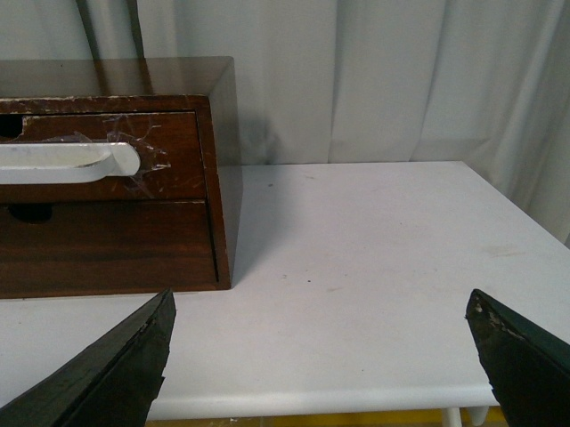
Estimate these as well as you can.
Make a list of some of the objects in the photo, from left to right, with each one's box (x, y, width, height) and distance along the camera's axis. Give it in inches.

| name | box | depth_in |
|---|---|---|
| white curtain | [0, 0, 570, 247] | 23.9 |
| dark wooden drawer cabinet | [0, 58, 241, 240] | 13.4 |

